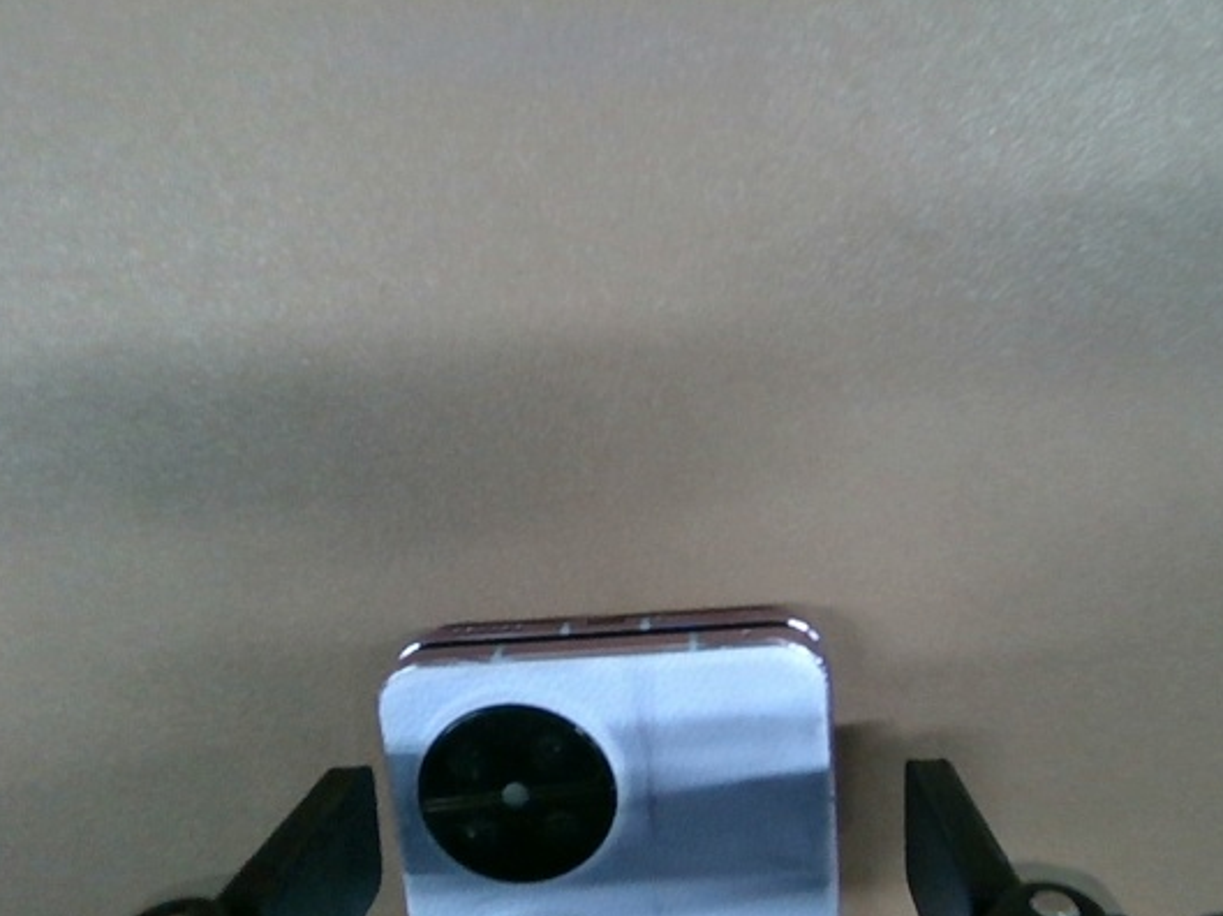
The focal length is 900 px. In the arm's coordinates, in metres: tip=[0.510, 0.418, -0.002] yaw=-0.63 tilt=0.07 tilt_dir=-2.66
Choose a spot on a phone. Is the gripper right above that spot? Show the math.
Phone: pixel (616, 820)
Spot straight below the gripper: (642, 778)
Gap right in the image ≈ -0.002 m
Gap up in the image ≈ 0.005 m (as if seen from straight overhead; perspective puts the point's pixel below the landing spot)
Image right, in the arm's axes = (cos(yaw), sin(yaw)) = (cos(-0.63), sin(-0.63)) = (0.808, -0.589)
Image up, in the arm's axes = (-sin(yaw), cos(yaw)) = (0.589, 0.808)
Move = gap right · image right + gap up · image up = -0.002 · (0.808, -0.589) + 0.005 · (0.589, 0.808) = (0.001, 0.005) m
Target = tip + move = (0.510, 0.418) + (0.001, 0.005) = (0.511, 0.423) m
Length of the move = √(0.001² + 0.005²) = 0.005 m
Lined up (within 0.02 m)? 0.005 < 0.02, so yes
